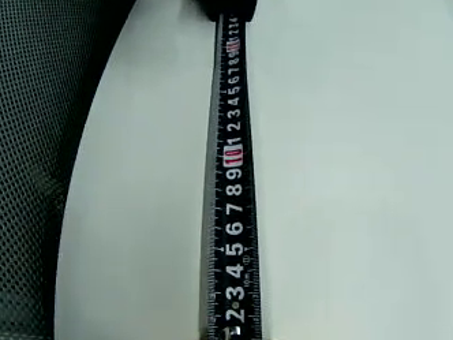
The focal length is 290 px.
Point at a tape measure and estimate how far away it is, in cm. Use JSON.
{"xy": [232, 290], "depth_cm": 12.6}
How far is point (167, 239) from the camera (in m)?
0.145
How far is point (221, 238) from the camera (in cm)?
13.8
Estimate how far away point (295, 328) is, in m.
0.128
